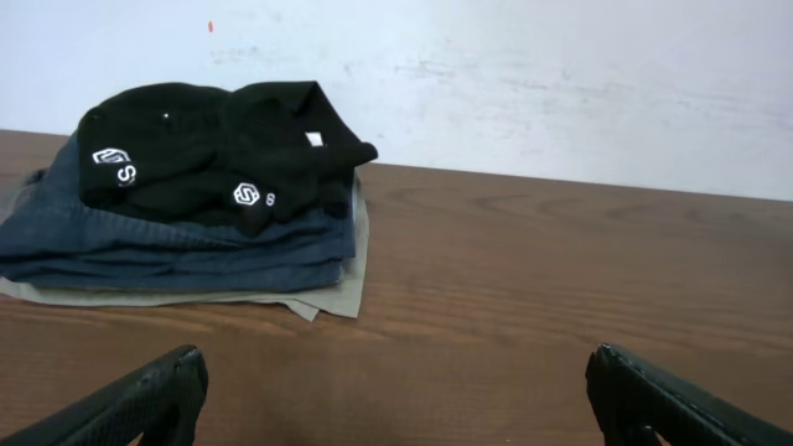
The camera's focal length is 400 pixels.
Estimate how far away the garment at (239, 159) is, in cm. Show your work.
Real size ~ 23.4 cm
Opposite edges: (81, 162), (375, 157)
Apparent size = sqrt((375 - 81)**2 + (162 - 157)**2) = 294 px
Distance = focal length * real size / apparent size = 400 * 23.4 / 294 = 31.8 cm
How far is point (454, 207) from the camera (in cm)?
52.3
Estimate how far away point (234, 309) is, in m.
0.328
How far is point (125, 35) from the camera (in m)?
0.506
